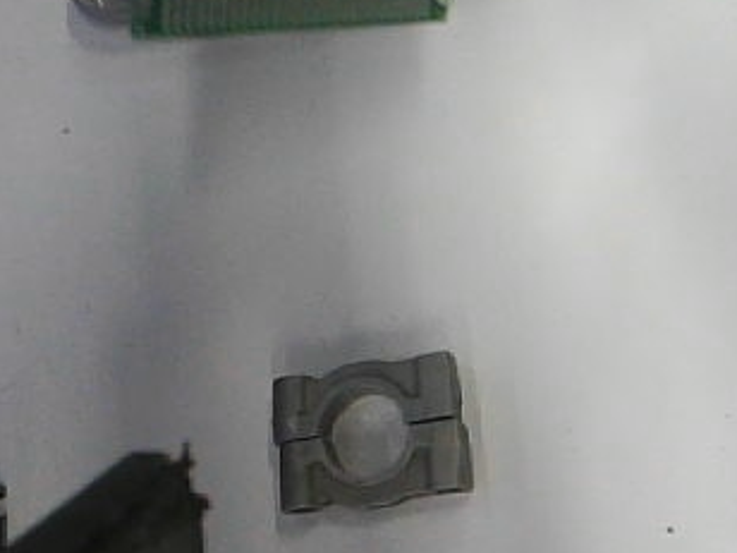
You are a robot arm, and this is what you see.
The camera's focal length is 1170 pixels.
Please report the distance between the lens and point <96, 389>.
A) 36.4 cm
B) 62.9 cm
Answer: A
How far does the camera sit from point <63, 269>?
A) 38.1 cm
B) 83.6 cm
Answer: A
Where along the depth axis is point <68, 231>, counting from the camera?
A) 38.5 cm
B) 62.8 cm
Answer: A
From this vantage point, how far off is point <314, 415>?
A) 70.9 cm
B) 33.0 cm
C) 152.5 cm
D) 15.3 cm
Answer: B
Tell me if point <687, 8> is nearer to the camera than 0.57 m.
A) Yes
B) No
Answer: A
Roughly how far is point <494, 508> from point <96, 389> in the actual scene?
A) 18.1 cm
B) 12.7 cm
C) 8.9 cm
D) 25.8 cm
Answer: B
